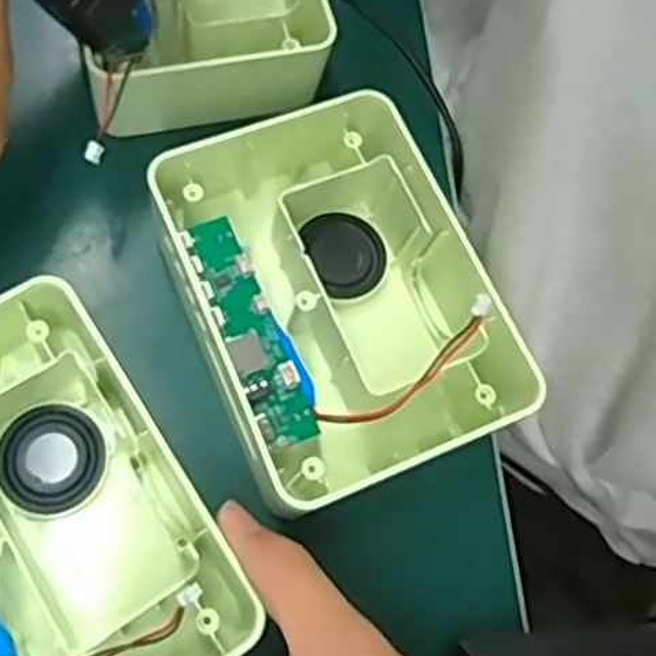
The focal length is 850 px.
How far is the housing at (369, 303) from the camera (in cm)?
32.7
